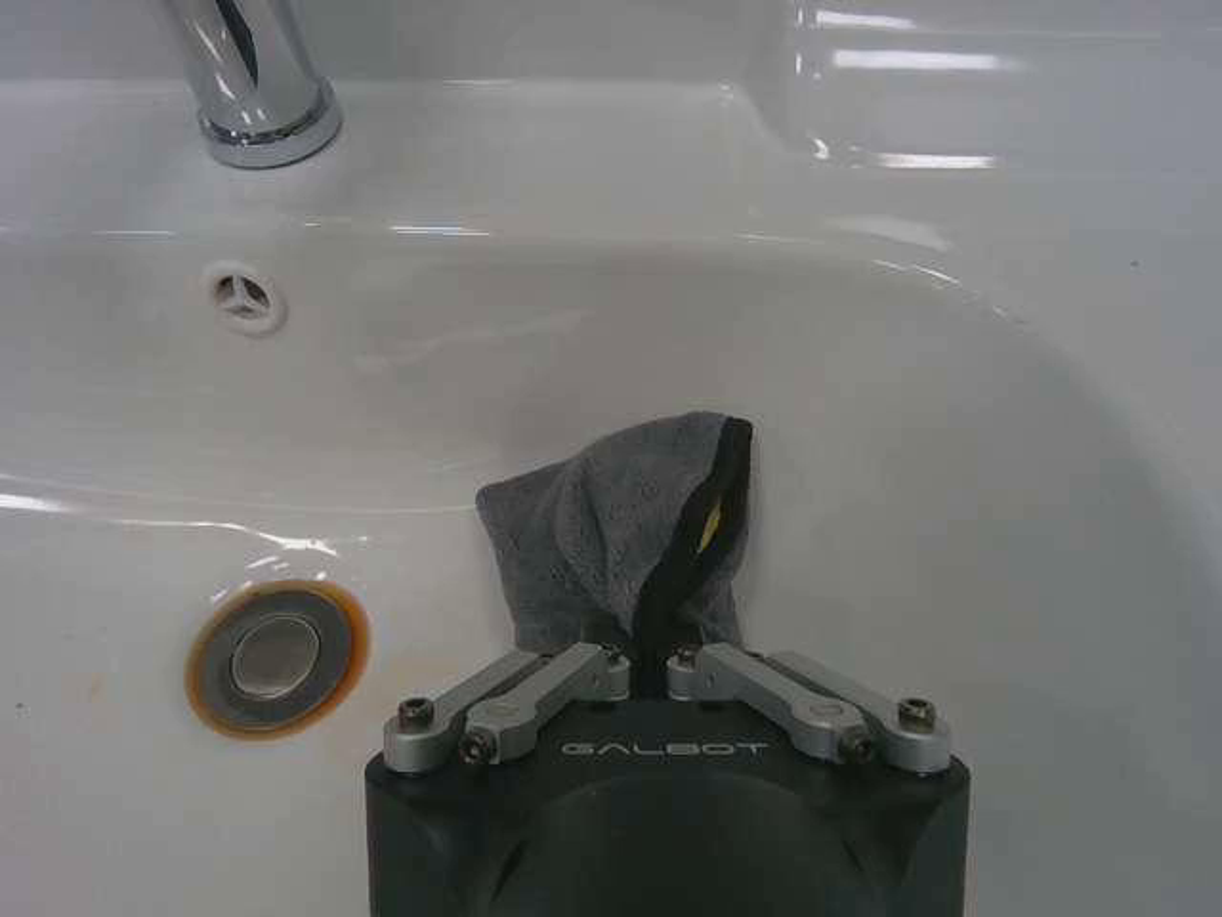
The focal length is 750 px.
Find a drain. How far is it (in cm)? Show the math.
Location: (277, 658)
Endpoints: (191, 659), (363, 659)
Size in pixels = 363 − 191 = 172 px
Actual size ≈ 7.2 cm
Depth = focal length × actual size ÷ size in pixels = 750 × 7.2 ÷ 172 = 31.4 cm
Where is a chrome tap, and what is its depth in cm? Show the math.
Location: (270, 113)
Endpoints: (195, 91), (308, 56)
Size in pixels = √((308 − 195)² + (91 − 56)²) = 118 px
Actual size ≈ 3.9 cm
Depth = focal length × actual size ÷ size in pixels = 750 × 3.9 ÷ 118 = 24.8 cm
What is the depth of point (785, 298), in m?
0.23
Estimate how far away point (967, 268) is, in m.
0.22
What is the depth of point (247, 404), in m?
0.30
